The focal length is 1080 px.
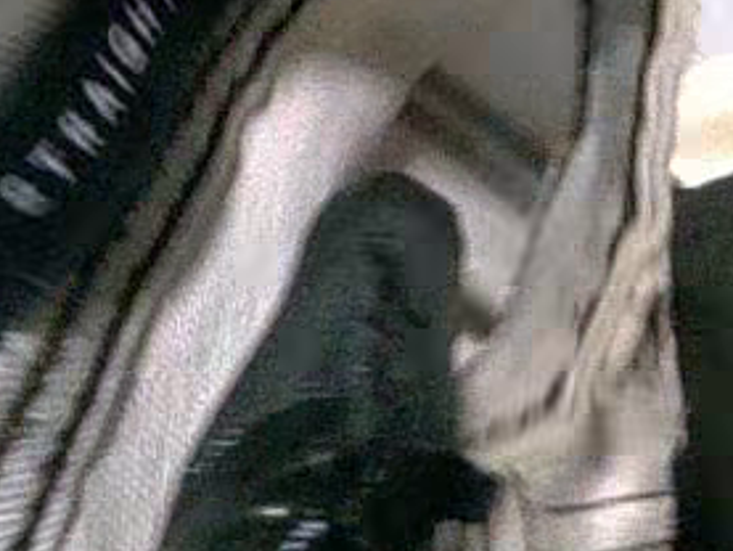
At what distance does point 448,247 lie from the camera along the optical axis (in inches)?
3.21

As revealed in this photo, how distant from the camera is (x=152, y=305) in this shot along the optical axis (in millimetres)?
96

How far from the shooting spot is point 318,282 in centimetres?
7.8

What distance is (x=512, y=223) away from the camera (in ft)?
0.324
